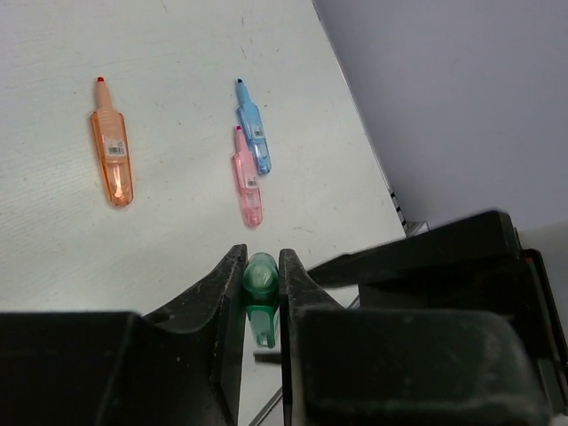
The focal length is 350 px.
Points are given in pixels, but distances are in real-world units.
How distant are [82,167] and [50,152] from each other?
2.6 centimetres

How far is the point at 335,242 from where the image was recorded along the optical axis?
498 mm

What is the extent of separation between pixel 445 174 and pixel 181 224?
0.46 metres

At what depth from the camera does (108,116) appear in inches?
11.94

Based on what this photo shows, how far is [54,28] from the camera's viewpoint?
29.6 centimetres

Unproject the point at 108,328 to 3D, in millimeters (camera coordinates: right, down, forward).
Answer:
(-17, 11, 35)

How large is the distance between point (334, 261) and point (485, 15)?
1.564ft

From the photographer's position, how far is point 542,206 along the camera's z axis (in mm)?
525

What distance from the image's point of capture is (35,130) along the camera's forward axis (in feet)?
0.91

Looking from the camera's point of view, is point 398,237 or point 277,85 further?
point 398,237

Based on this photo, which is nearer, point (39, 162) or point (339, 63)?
point (39, 162)

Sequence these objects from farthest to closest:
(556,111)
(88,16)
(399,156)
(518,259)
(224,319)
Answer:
1. (399,156)
2. (556,111)
3. (88,16)
4. (518,259)
5. (224,319)

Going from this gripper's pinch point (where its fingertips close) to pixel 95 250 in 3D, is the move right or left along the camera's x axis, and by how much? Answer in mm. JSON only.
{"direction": "left", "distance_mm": 149}

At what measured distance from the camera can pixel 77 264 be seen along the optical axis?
28.4 cm

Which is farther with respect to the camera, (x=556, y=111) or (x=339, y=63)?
(x=339, y=63)

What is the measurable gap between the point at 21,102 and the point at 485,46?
0.55 meters

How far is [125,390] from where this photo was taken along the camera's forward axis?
39 millimetres

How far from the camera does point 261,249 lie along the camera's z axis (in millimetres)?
410

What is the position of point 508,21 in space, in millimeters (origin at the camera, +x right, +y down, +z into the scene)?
(302, -254, 451)

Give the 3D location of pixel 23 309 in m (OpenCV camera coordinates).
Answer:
(-0.190, 0.070, 0.257)

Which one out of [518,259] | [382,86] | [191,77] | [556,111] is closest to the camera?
[518,259]

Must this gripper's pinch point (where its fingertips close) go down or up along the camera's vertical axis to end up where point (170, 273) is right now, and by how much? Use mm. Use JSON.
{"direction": "down", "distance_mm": 39}

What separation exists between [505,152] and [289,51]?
0.36 metres

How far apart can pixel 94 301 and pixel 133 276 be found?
3.7cm

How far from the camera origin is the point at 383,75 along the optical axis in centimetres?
57.8

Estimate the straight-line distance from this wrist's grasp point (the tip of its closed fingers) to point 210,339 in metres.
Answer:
0.08

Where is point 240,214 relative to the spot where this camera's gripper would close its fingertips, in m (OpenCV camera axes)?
(-0.036, -0.019, 0.248)
